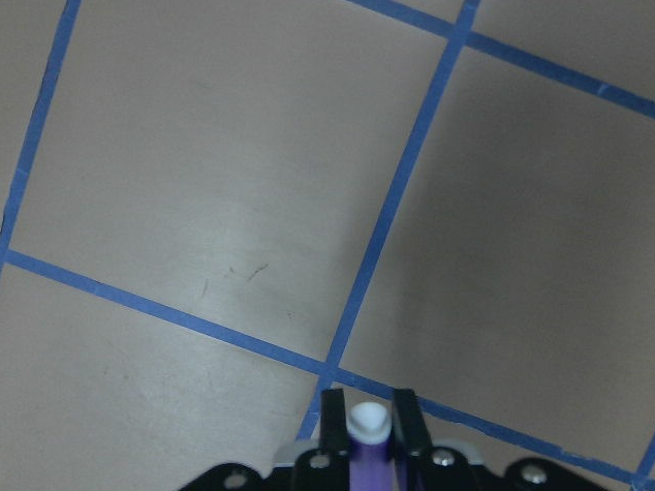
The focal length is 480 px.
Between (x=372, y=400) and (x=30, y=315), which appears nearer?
(x=372, y=400)

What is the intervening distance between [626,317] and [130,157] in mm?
354

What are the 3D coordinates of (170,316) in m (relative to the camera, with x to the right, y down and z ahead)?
(-0.109, 0.050, 0.334)

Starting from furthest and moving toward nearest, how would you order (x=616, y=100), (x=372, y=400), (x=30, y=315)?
(x=30, y=315), (x=616, y=100), (x=372, y=400)

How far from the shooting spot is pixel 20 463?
0.35m

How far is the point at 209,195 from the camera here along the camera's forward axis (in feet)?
1.06

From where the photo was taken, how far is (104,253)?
1.082ft

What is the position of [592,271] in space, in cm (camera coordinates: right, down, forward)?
(18.0, 1.8, 32.4)

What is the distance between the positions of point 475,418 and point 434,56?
0.25m

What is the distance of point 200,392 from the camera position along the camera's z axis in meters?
0.34

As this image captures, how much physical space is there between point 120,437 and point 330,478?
11.60 inches

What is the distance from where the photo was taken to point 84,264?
0.33 metres

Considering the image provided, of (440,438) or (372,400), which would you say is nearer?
(372,400)

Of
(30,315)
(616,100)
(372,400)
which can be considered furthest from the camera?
(30,315)

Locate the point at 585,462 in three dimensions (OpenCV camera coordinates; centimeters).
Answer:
(18.5, 15.6, 34.1)

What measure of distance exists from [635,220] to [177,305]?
31.7 cm

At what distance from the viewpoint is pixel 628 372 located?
0.33 meters

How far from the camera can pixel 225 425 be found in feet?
1.12

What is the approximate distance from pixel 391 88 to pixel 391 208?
0.08 meters

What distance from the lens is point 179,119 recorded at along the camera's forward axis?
0.32 m

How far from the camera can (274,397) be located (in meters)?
0.34

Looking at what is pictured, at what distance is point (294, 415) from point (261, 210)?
0.15 metres

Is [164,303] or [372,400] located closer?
[372,400]
